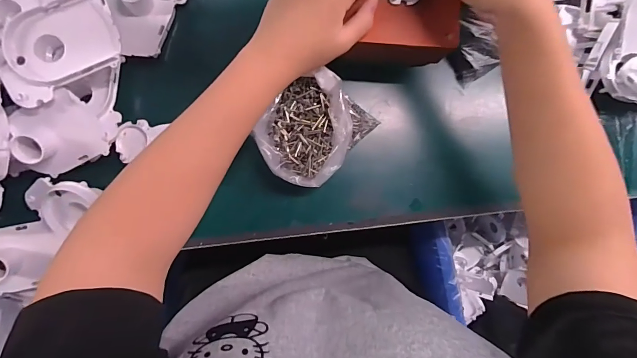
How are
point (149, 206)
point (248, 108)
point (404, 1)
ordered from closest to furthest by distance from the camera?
point (149, 206), point (248, 108), point (404, 1)

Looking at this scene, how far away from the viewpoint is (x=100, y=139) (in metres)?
0.331

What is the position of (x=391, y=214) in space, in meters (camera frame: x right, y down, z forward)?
(0.079, 0.038, 0.384)

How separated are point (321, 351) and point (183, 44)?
0.340m

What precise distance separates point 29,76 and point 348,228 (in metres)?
0.324

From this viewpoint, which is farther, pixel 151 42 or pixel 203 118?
pixel 151 42

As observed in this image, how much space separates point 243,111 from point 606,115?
423 mm

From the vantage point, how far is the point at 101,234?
254mm

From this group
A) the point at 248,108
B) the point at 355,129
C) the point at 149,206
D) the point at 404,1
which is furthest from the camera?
the point at 355,129

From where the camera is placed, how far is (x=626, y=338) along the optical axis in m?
0.228

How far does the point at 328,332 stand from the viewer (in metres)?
0.303

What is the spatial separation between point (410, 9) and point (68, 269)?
0.348 metres

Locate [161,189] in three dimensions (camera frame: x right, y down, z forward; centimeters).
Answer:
(-11.7, 0.8, 26.3)

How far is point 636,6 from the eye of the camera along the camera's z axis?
1.138ft

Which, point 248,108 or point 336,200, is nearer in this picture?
point 248,108

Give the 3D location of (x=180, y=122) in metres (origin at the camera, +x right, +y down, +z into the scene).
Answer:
(-0.109, -0.045, 0.279)

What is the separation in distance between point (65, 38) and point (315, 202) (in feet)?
0.899

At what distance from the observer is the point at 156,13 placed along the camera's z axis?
14.23 inches

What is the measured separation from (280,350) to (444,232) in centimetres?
36.0

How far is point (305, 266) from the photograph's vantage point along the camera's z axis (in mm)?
457

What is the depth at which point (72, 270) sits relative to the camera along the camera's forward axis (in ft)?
0.800

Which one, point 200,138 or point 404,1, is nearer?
point 200,138

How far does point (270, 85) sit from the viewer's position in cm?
29.0
